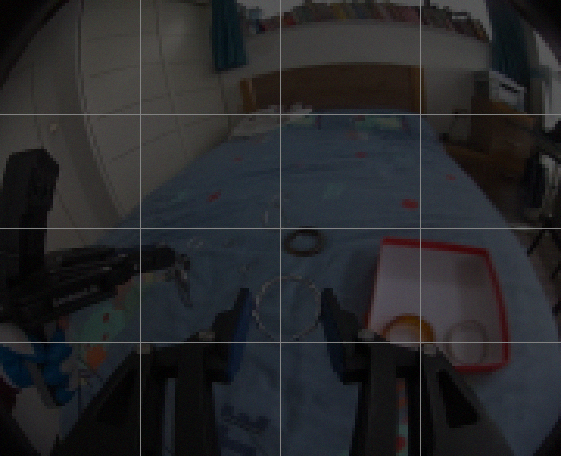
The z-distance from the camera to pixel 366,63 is 1168 mm.
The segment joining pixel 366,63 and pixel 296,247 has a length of 1679 mm.
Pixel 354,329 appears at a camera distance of 82 mm.
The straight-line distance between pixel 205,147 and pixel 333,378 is 1946 mm.
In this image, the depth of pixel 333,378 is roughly 211 mm.
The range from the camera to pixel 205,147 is 1710 mm.
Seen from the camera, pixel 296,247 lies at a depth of 399 mm.
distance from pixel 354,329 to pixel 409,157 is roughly 872 mm
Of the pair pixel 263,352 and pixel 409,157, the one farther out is pixel 409,157.
